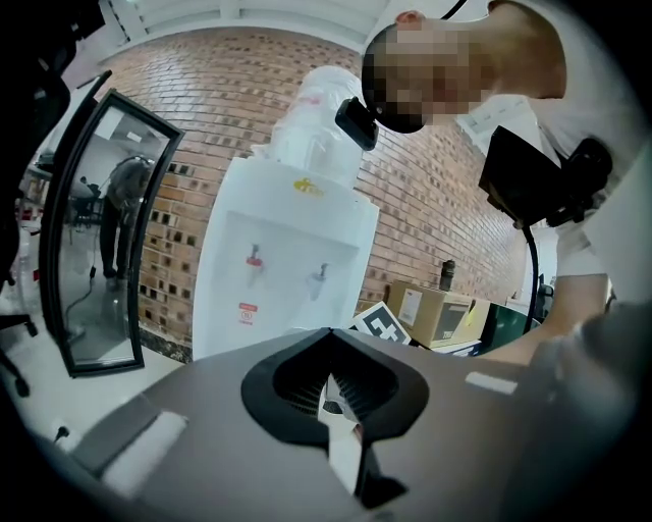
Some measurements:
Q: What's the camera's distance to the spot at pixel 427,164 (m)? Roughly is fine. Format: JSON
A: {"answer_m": 0.85}
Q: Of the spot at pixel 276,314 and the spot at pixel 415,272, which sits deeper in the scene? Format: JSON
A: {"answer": "spot at pixel 415,272"}
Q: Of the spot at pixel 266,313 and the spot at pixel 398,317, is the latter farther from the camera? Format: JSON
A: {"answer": true}
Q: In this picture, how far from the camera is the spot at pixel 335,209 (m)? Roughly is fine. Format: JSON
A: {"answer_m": 0.27}
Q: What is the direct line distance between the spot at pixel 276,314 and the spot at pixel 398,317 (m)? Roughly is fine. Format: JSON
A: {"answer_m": 0.60}
